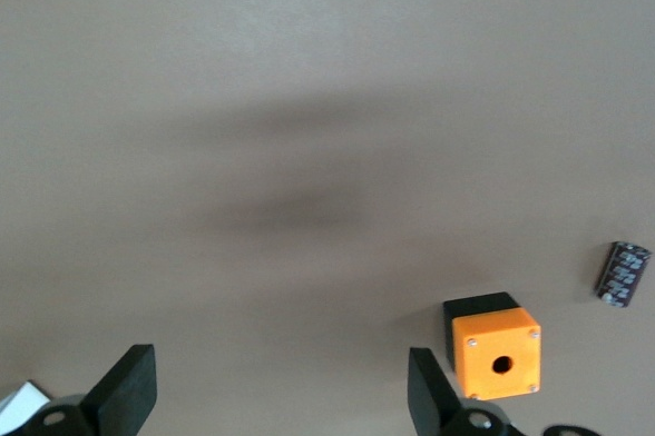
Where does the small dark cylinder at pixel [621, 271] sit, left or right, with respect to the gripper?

Pretty sure it's right.

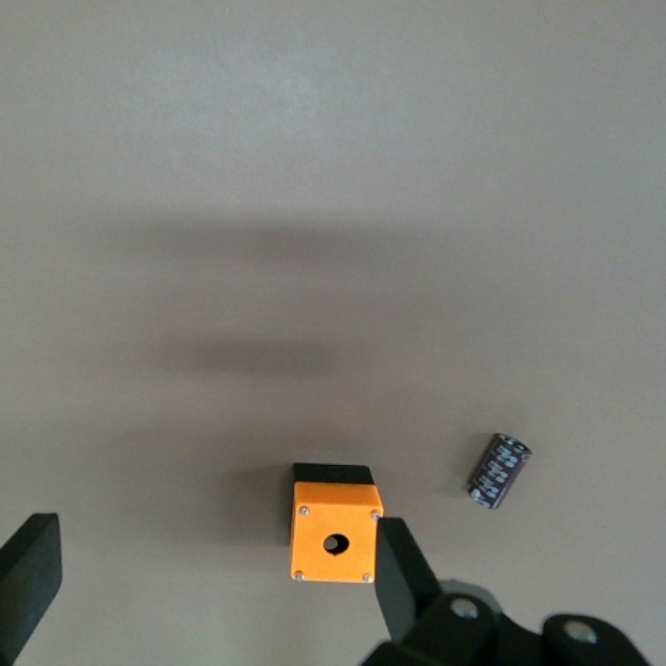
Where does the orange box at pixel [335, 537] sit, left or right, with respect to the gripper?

Pretty sure it's right.

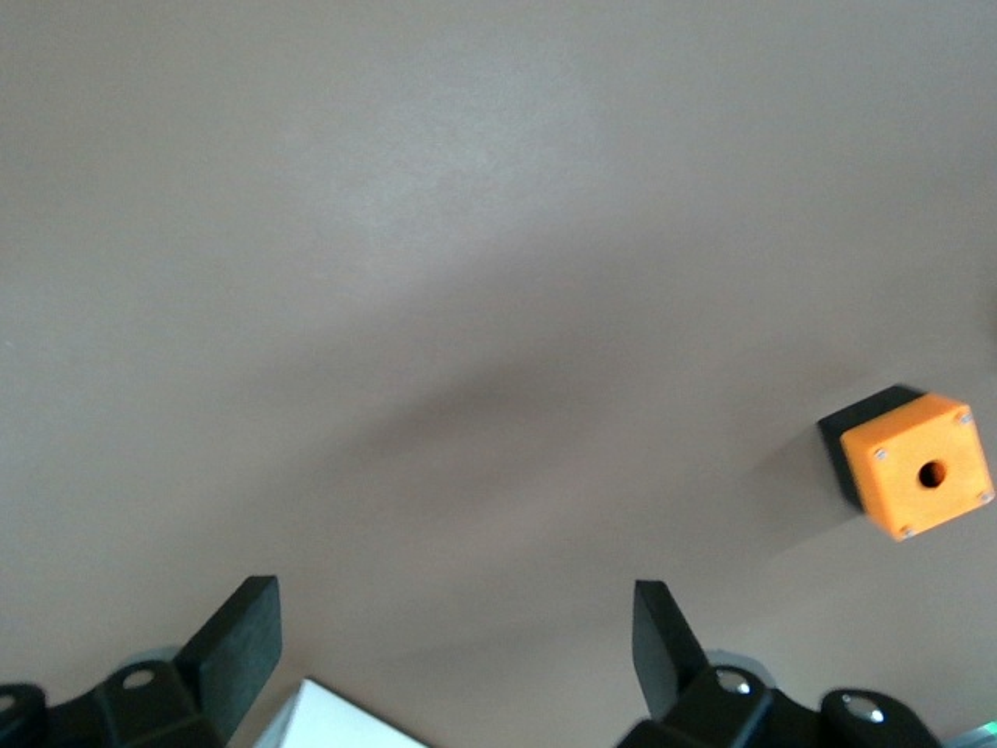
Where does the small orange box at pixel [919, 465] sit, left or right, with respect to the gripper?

Pretty sure it's right.

